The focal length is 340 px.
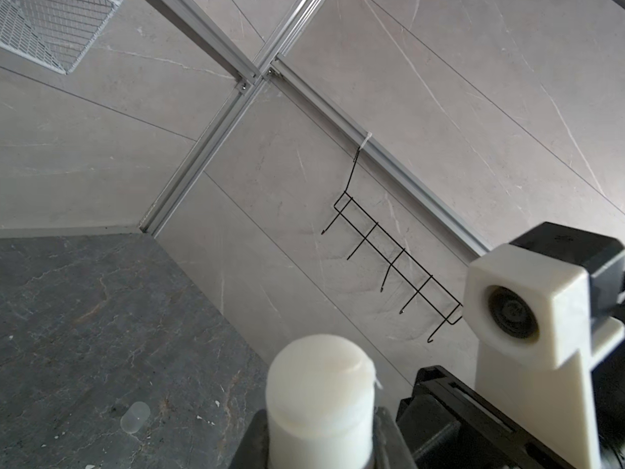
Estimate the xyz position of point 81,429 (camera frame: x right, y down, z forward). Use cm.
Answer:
(-26.5, 20.9, 39.5)

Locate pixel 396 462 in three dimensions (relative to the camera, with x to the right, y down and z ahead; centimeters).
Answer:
(1.9, 4.7, 7.3)

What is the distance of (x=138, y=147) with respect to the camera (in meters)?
0.66

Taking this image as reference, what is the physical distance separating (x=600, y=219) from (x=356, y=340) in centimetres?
51.9

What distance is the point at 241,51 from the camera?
698 mm

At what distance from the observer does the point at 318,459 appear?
0.06 meters

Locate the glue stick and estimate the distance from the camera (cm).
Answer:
(320, 397), 6.5 cm

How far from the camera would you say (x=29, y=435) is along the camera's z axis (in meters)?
0.36

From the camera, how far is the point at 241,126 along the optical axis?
0.80 meters

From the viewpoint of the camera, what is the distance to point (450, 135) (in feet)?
2.23

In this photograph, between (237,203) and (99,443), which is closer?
(99,443)

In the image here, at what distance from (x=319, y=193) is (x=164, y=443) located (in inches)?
19.94

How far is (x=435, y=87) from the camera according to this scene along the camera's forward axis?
2.246 ft

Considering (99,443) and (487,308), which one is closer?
(487,308)

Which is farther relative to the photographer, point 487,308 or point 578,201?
point 578,201

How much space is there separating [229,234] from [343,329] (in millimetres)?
340

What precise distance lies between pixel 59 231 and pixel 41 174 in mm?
111

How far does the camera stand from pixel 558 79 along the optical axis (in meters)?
0.62
